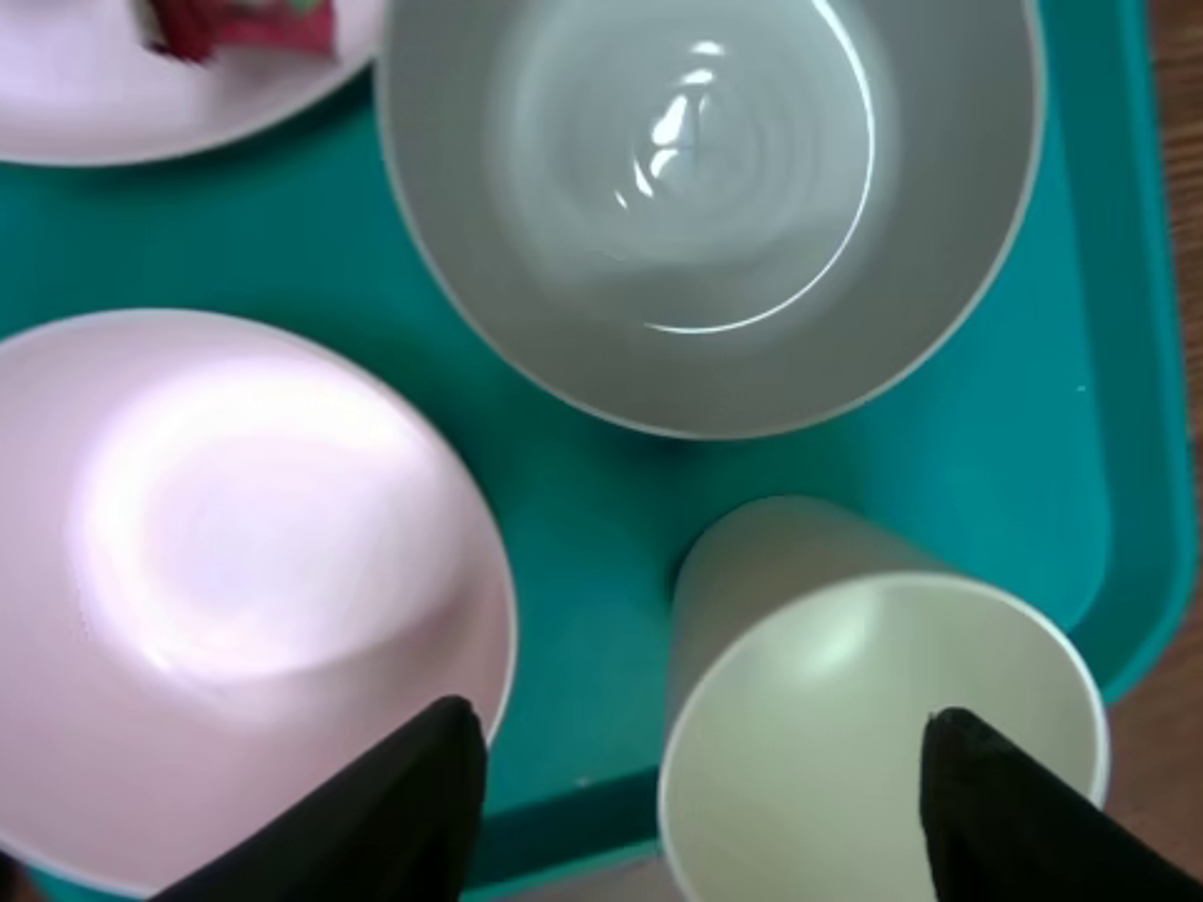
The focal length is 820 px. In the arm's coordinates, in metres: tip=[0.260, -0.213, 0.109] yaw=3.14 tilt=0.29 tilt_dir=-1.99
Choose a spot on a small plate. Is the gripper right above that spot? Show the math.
Small plate: pixel (38, 86)
Spot straight below the gripper: (650, 502)
Offset right in the picture ≈ -0.124 m
Offset up in the picture ≈ 0.093 m
Picture right, in the arm's axes = (cos(yaw), sin(yaw)) = (cos(3.14), sin(3.14)) = (-1.000, 0.002)
Picture up, in the arm's axes = (-sin(yaw), cos(yaw)) = (-0.002, -1.000)
Move = offset right · picture right + offset up · picture up = -0.124 · (-1.000, 0.002) + 0.093 · (-0.002, -1.000) = (0.124, -0.093) m
New position = tip + move = (0.260, -0.213) + (0.124, -0.093) = (0.384, -0.306) m
Length of the move = √(0.124² + (-0.093)²) = 0.155 m
Lined up (within 0.02 m)? 0.155 ≥ 0.02, so no
